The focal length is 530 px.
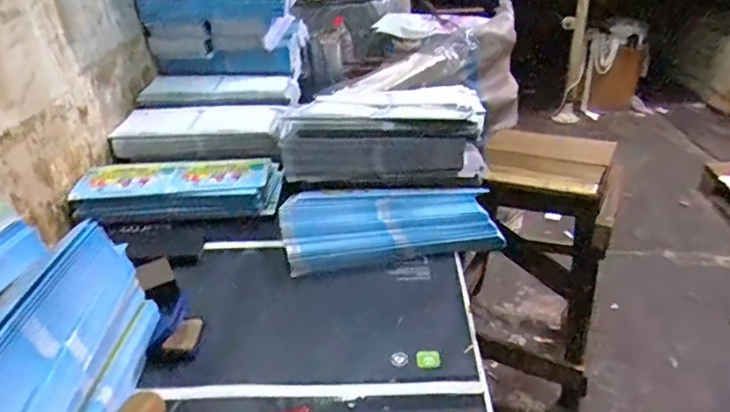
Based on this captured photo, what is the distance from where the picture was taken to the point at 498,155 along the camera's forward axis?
134.1 cm

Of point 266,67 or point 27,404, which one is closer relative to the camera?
point 27,404

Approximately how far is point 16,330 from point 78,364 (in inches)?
2.72

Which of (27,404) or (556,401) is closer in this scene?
(27,404)

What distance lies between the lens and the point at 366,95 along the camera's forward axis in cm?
112.4

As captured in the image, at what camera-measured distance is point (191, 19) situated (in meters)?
1.203

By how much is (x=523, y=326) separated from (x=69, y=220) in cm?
147.9

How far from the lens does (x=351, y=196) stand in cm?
85.9

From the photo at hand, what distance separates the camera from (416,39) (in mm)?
1864

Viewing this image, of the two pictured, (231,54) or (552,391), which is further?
(552,391)

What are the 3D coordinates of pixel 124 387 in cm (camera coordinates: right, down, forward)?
(-25.6, 19.3, 57.0)

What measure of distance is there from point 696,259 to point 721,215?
0.311m

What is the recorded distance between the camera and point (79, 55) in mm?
956

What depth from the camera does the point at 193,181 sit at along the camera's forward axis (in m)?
0.910

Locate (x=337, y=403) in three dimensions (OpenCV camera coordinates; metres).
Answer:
(-0.029, 0.206, 0.558)

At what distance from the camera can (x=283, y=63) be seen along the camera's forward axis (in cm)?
124.9

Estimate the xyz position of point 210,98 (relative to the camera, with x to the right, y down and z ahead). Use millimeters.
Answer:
(-339, -235, 1174)

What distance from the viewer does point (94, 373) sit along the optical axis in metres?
0.528

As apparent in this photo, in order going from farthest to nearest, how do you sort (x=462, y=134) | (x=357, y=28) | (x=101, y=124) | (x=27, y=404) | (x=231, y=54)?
1. (x=357, y=28)
2. (x=231, y=54)
3. (x=101, y=124)
4. (x=462, y=134)
5. (x=27, y=404)

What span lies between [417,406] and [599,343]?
116.3 centimetres

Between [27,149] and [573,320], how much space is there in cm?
134.8

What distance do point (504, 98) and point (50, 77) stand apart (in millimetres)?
1584

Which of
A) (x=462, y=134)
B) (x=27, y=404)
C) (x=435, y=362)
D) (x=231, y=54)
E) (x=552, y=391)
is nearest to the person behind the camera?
(x=27, y=404)
